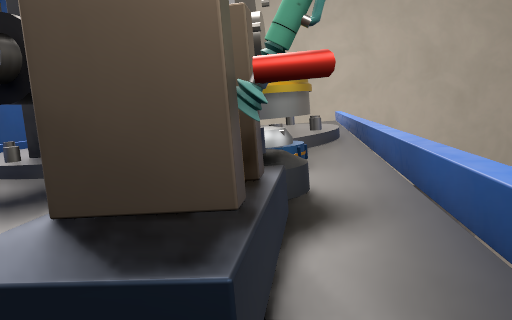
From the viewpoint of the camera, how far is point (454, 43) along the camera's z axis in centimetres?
427.3

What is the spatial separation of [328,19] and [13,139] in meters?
3.375

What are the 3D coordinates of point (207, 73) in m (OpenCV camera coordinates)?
(-0.027, -0.049, 0.238)

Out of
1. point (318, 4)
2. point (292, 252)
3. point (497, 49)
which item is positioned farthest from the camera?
point (497, 49)

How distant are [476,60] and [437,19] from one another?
569mm

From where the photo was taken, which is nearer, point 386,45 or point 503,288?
point 503,288

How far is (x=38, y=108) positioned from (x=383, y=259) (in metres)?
0.240

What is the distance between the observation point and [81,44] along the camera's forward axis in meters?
0.246

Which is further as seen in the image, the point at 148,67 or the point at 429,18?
the point at 429,18

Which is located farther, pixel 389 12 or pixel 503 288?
pixel 389 12

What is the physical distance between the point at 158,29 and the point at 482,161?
272 mm

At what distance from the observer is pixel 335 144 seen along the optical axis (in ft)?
3.505

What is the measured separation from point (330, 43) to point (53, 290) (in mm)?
4539

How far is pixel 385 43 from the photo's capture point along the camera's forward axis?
4.361 m

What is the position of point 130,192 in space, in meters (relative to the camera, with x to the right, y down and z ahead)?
(-0.075, 0.019, 0.254)

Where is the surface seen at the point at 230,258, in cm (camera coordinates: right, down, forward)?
(-1.0, 3.9, 16.9)

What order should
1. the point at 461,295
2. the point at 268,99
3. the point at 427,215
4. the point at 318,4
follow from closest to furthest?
the point at 461,295, the point at 318,4, the point at 427,215, the point at 268,99

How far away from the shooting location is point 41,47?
0.818 ft

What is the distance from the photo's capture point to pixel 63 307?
0.160 meters

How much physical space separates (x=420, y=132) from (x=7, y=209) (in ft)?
14.378

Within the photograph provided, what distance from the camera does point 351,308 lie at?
22.3cm

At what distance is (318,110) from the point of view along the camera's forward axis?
4.541 metres

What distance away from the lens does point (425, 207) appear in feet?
1.341
